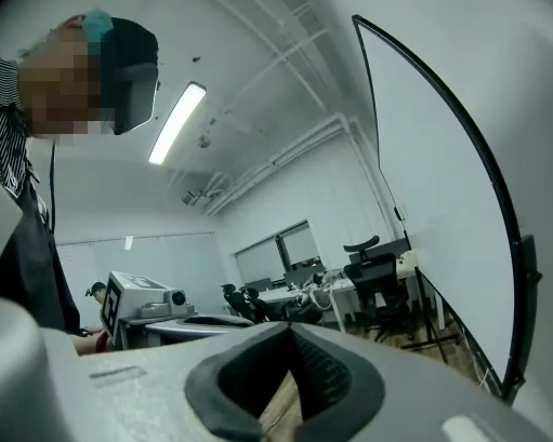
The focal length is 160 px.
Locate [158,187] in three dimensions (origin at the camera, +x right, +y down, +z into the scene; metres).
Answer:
(-2.610, -0.798, 3.260)

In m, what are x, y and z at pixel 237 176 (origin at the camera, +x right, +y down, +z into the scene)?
(-0.860, -0.986, 3.585)

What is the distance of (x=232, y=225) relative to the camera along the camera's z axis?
12.903 feet

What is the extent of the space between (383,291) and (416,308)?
1.009 metres

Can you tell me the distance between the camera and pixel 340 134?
8.033 feet

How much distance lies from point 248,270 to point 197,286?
1209mm

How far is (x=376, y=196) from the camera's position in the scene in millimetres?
2087

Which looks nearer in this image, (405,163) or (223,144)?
(405,163)

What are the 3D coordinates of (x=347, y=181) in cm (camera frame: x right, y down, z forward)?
(108.7, -63.8, 237.9)

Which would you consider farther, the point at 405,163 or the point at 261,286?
the point at 261,286

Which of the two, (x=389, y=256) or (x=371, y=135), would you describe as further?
(x=371, y=135)

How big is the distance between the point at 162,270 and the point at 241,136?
9.651 ft

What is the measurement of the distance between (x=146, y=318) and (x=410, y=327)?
7.807 feet

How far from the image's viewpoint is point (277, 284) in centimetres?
314.3

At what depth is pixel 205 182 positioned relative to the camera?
13.139ft

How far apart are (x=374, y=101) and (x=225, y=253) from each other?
3.927 m

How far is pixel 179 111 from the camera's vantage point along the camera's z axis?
1.465 metres

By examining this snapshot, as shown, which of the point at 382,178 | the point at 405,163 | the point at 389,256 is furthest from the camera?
the point at 382,178

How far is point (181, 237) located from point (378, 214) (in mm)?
3694

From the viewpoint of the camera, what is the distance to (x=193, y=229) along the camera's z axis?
3.532 meters

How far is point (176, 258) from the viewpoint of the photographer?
2.999m

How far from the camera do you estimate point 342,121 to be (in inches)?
82.69

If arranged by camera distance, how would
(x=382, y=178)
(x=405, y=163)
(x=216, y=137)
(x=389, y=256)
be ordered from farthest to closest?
(x=216, y=137)
(x=382, y=178)
(x=389, y=256)
(x=405, y=163)
